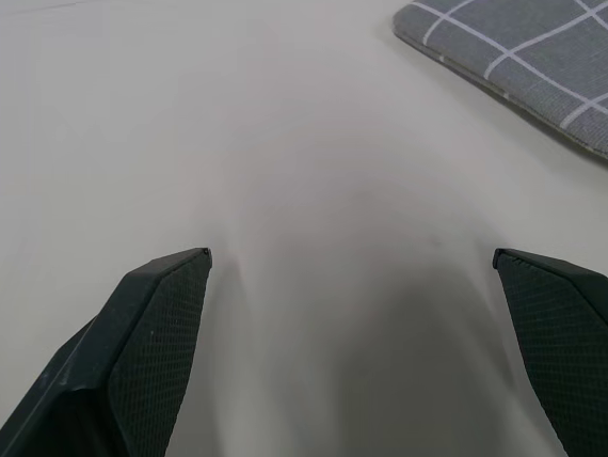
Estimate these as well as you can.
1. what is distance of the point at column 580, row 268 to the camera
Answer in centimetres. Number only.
7.7
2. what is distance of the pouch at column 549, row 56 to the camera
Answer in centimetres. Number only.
14.3
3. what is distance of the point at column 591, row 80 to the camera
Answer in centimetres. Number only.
13.2
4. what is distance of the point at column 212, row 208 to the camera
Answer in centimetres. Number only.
12.5
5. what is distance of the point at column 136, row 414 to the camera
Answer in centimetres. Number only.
6.3
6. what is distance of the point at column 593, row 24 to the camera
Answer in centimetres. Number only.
15.1
